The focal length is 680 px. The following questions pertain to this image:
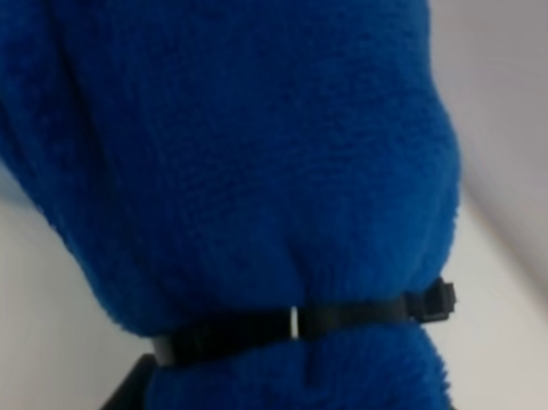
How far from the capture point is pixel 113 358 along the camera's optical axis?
325 mm

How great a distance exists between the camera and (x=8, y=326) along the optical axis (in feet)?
1.05

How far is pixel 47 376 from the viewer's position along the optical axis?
313 mm

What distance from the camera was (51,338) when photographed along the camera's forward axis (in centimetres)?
32.1

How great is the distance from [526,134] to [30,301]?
0.965 feet

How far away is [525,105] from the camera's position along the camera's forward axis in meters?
0.41

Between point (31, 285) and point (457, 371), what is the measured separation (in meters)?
0.23

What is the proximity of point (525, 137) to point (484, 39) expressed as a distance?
0.205 ft

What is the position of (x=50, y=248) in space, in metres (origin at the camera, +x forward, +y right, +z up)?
(0.340, -0.111, -0.022)

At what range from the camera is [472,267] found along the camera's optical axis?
0.40 meters

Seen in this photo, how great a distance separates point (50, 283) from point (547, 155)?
287mm

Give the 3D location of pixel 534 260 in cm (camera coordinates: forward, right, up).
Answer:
(41.3, 15.4, -3.3)

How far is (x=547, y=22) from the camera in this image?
14.57 inches

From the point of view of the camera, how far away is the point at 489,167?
43.4 cm

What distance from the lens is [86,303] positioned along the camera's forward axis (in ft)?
1.09

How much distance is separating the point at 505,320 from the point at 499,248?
0.04 m

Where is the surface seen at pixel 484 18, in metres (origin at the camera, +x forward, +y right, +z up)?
(0.402, 0.119, 0.105)
